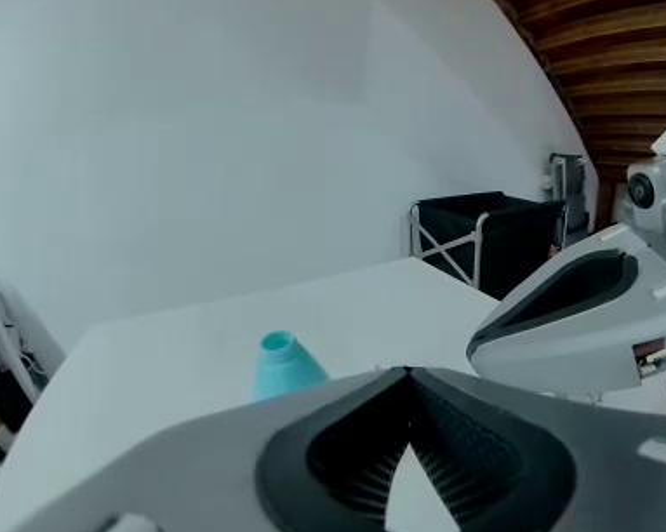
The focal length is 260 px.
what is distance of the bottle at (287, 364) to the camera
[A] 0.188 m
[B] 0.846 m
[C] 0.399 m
A
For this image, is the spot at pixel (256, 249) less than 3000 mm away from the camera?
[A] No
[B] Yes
B
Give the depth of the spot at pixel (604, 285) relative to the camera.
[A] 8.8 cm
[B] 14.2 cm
A
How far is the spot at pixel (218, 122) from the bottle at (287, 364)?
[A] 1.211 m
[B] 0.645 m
A
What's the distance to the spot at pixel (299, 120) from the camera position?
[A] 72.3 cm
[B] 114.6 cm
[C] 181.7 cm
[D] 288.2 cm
B
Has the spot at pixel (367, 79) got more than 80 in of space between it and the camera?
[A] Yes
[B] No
B
